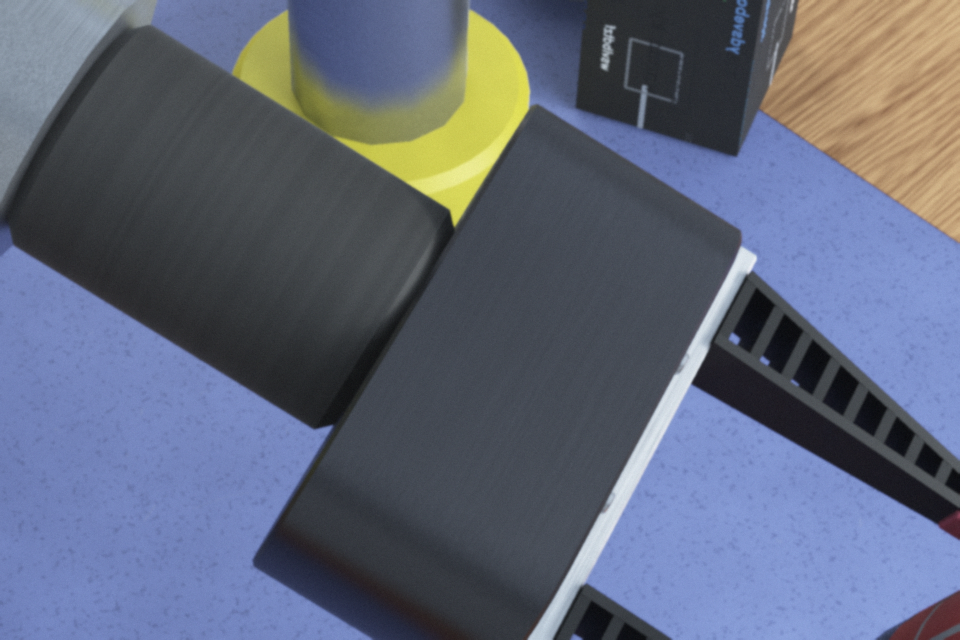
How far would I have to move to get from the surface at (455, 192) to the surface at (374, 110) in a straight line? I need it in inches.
Around 1.6 inches.
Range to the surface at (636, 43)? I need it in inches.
The depth is 33.6 inches.
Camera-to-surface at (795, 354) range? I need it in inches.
18.8 inches.
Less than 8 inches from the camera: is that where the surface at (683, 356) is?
no
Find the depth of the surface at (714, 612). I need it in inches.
About 29.4 inches from the camera.
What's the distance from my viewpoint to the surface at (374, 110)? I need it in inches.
Roughly 32.1 inches from the viewpoint.
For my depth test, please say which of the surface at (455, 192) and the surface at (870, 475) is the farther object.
It would be the surface at (455, 192).
